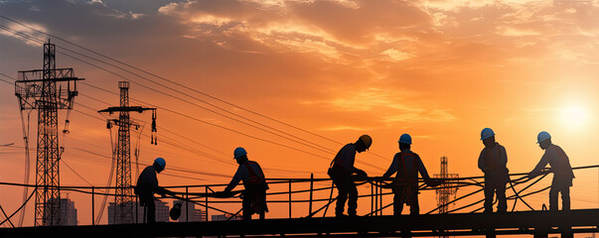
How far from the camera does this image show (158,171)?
21.7 metres

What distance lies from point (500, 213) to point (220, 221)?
784 centimetres

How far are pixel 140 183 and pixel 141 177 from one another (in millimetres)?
200

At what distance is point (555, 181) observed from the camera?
19.7 m

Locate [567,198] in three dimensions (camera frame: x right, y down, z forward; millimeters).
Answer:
(6890, 2054, 19906)

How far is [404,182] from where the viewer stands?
1975 centimetres

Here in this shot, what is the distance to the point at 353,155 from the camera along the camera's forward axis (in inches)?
776

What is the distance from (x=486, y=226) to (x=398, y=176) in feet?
10.3

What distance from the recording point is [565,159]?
64.2ft

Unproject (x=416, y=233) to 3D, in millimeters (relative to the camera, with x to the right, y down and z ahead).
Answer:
(3325, 3255, 21984)

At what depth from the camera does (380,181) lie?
2111 centimetres

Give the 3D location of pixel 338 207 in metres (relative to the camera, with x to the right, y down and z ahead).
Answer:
(1.03, 2.36, 20.58)

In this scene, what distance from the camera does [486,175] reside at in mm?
19922

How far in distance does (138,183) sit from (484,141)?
9.44 metres

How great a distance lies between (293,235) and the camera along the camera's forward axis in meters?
22.1

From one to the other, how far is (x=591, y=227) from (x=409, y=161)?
6160mm

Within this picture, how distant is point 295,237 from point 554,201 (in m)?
7.17

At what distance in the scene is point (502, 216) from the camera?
2075 centimetres
